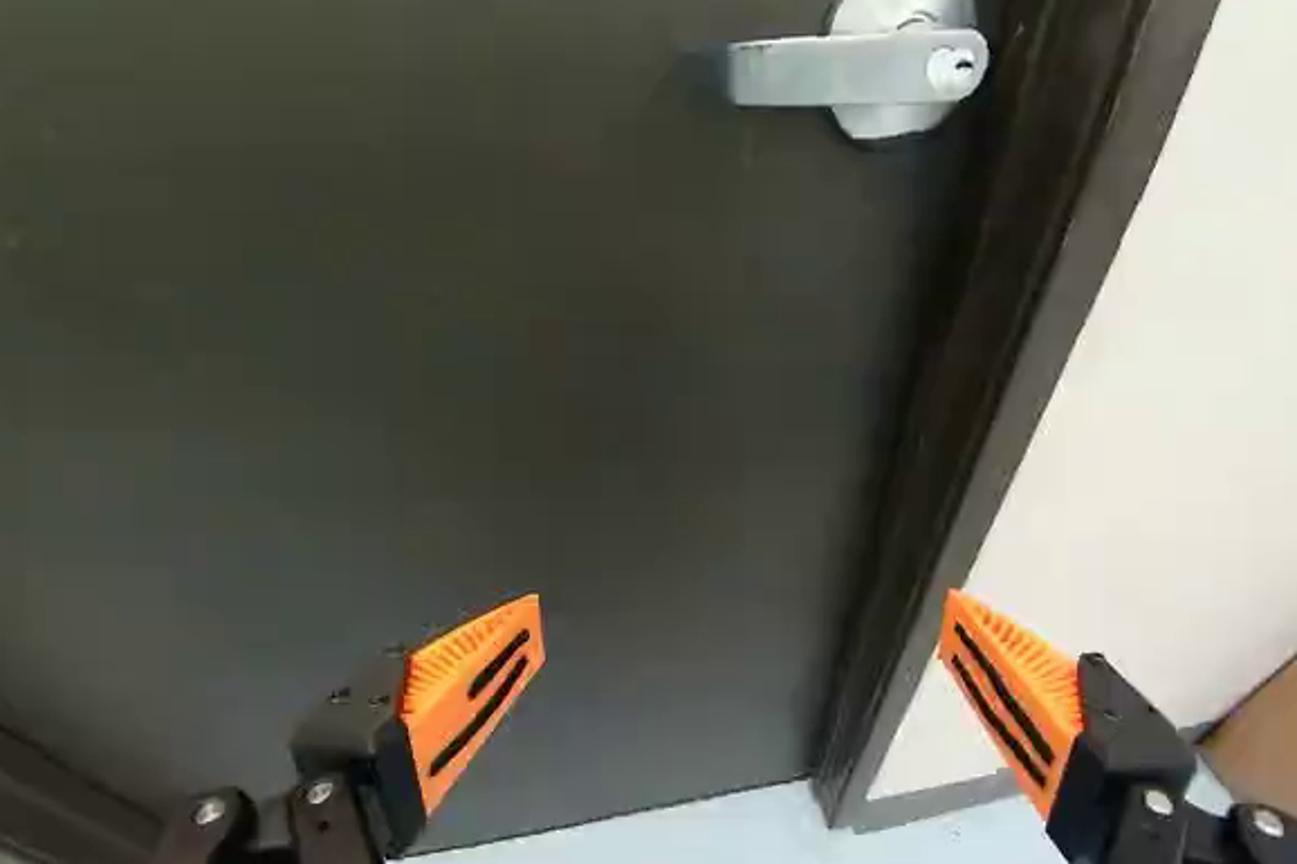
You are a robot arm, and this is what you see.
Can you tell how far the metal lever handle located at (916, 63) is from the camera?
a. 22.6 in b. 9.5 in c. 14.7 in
b
